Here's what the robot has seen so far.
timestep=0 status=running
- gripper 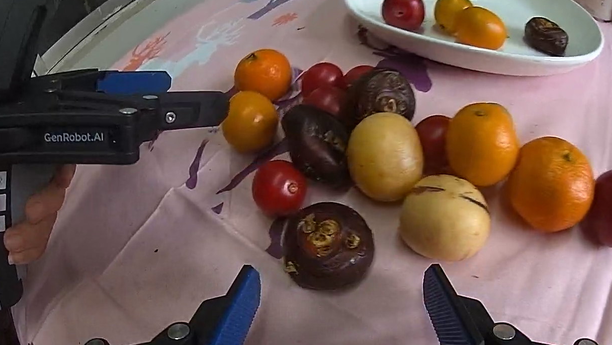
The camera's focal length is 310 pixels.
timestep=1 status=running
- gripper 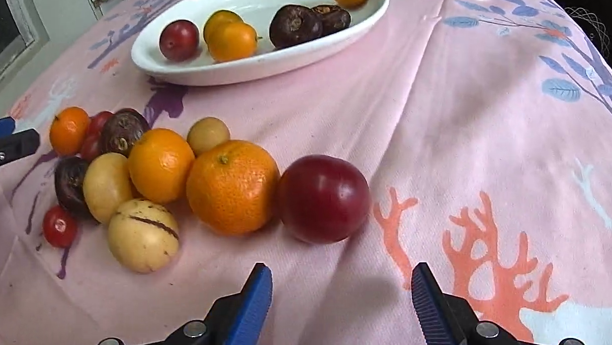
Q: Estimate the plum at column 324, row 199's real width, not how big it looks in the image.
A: 0.041 m
